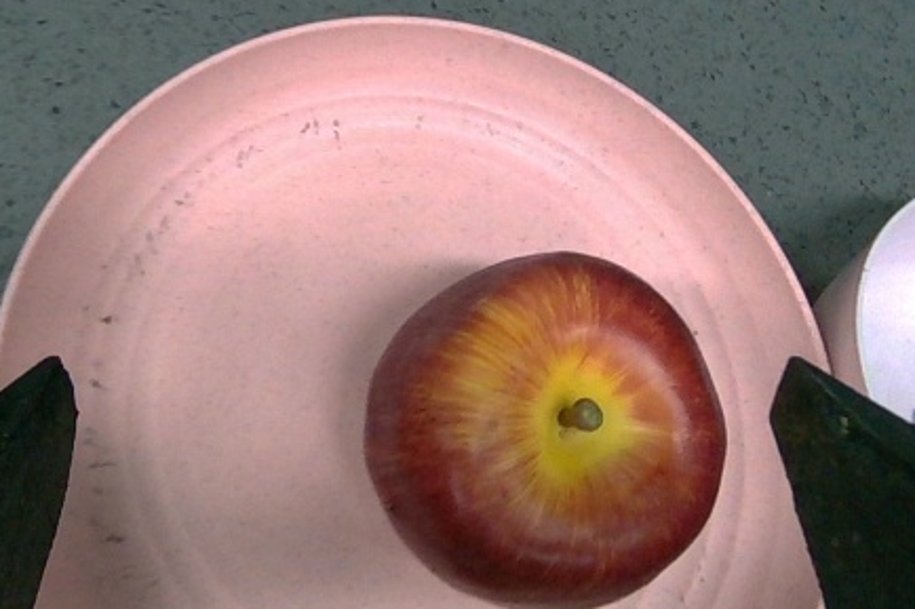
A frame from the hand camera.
Q1. Quick one: is the apple under 0.04 m wide? Write 1 for yes and 0 for no.
A1. 0

Q2. the apple vs the plate at (224, 264), which is further away
A2. the plate

